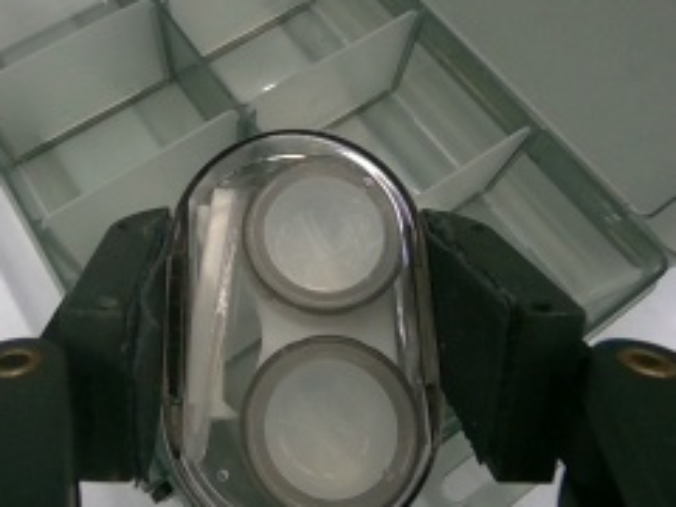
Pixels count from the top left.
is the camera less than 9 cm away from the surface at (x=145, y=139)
No
